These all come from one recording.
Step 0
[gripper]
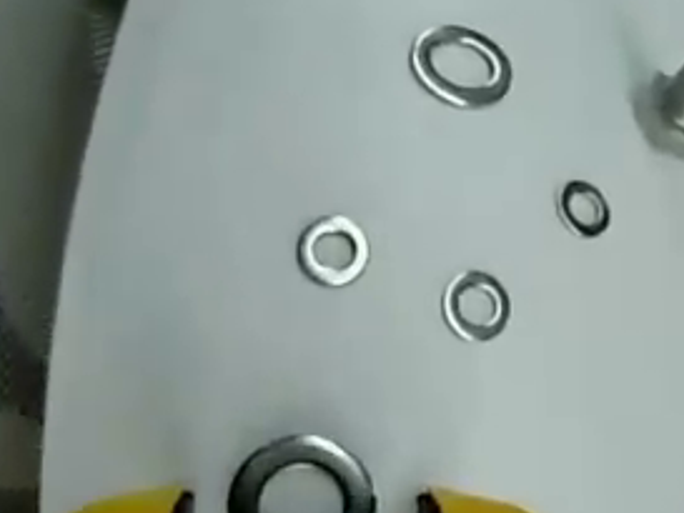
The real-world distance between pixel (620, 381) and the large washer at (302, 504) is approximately 10 centimetres.
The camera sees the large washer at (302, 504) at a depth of 12 centimetres.
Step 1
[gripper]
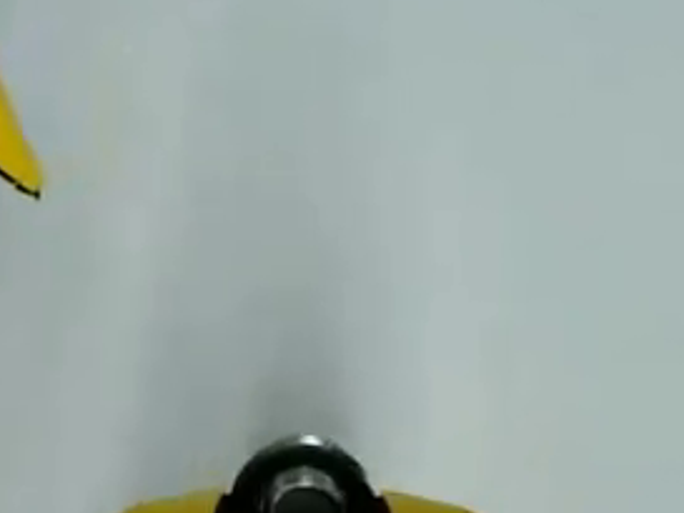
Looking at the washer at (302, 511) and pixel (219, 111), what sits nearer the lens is the washer at (302, 511).
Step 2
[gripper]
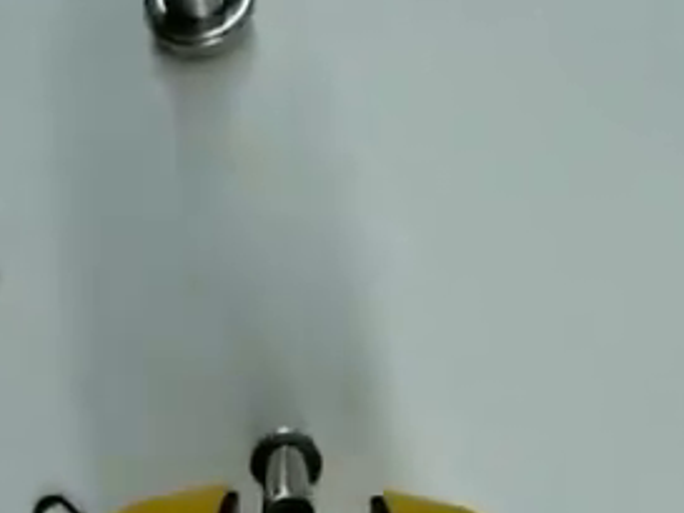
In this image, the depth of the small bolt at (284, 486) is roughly 12 centimetres.
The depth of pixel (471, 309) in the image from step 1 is 20 centimetres.
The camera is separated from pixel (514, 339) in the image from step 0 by 14 centimetres.
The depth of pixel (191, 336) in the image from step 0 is 13 centimetres.
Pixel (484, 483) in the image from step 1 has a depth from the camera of 18 centimetres.
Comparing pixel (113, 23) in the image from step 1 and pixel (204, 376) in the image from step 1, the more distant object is pixel (113, 23) in the image from step 1.
